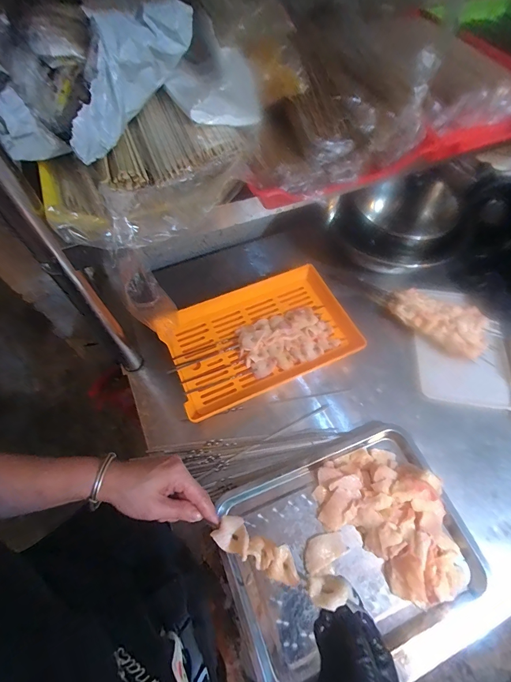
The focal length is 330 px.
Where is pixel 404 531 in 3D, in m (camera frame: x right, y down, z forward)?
(0.212, 0.271, 0.470)

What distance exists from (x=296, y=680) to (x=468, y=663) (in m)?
1.01

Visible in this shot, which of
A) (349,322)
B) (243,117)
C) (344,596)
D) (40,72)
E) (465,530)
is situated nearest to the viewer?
(40,72)

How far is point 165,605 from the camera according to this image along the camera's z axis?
0.32 m

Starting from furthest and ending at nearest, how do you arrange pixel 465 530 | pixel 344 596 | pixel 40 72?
pixel 465 530 → pixel 344 596 → pixel 40 72

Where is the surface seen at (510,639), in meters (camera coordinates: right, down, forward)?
(0.809, 0.946, 1.045)

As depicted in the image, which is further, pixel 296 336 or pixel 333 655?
pixel 296 336

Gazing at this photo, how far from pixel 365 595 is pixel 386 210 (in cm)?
75.2

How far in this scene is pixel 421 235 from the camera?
2.195 ft

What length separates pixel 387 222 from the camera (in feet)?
2.62

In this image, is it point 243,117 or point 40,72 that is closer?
point 40,72

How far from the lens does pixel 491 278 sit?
68.9 centimetres

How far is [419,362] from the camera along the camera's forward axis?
629mm

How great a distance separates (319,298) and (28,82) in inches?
20.82

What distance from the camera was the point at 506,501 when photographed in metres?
0.52

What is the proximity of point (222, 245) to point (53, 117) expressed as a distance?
0.55m

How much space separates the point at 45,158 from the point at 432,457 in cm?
67.0

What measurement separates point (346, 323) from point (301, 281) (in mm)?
130

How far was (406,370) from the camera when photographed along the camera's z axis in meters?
0.62

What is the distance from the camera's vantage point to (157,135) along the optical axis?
326 millimetres

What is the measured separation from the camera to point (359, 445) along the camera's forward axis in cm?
54.6

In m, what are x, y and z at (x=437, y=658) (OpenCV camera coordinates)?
(0.243, 0.424, 0.439)

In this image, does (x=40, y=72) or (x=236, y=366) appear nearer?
(x=40, y=72)
